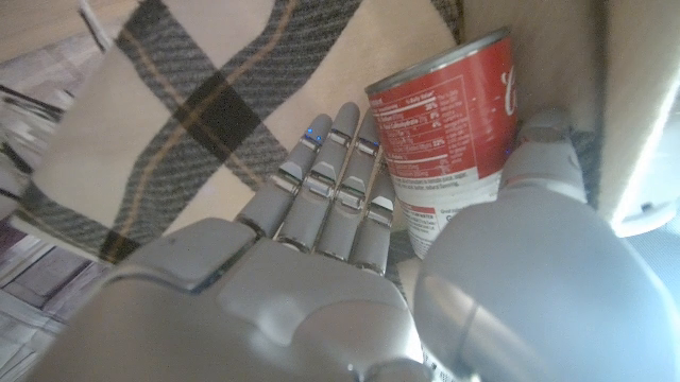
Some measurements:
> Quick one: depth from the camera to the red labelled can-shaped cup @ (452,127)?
9.2cm
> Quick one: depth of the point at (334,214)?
11.3cm
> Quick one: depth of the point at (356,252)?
11.0cm
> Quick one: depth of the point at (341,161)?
12.6cm
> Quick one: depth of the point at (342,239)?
10.8cm
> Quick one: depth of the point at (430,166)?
10.1cm
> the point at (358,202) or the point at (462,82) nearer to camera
the point at (462,82)
